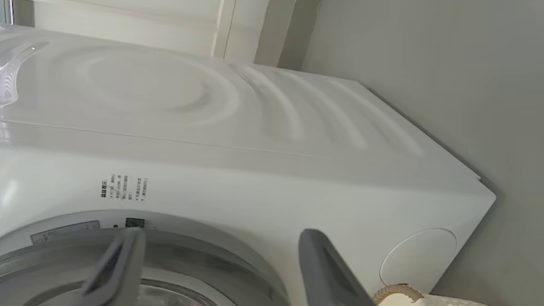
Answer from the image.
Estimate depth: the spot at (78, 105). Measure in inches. 19.1 inches
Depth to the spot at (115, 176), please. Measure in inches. 15.8 inches
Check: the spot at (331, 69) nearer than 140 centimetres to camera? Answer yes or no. yes
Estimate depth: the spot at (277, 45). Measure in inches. 52.3 inches
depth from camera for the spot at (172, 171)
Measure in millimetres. 417 millimetres
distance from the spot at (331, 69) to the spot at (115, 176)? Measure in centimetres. 83.3 centimetres
